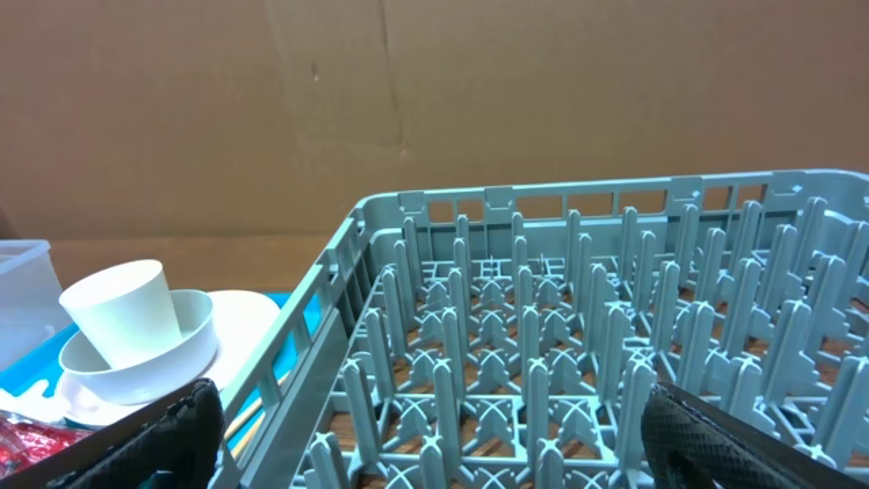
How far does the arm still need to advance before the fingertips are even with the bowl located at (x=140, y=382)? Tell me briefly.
Around 0.191 metres to go.

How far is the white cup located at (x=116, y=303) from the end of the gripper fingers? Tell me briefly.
Estimated at 0.355 metres.

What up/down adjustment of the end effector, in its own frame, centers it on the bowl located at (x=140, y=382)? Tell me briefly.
Shift 0.169 metres down.

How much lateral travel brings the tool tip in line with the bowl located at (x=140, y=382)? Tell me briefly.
Maybe 0.227 metres left.

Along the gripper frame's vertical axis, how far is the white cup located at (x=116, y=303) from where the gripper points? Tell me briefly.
It's 0.117 metres down in the gripper's frame.

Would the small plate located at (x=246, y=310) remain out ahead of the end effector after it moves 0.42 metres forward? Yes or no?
No.

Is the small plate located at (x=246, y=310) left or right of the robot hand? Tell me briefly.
Left, as far as I can tell.

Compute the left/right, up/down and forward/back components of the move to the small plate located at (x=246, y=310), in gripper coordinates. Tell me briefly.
Move 0.190 metres left, 0.178 metres down and 0.306 metres forward.

